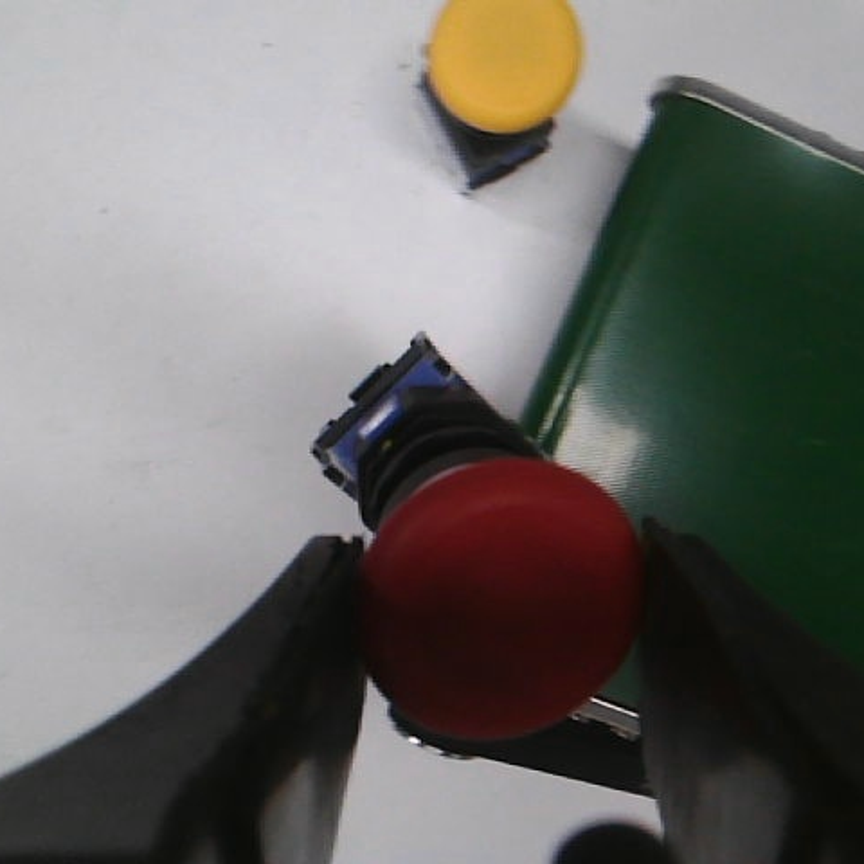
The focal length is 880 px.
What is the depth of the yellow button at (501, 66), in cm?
21.9
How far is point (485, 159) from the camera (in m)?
0.256
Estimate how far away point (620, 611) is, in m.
0.115
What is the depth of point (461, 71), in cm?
21.7
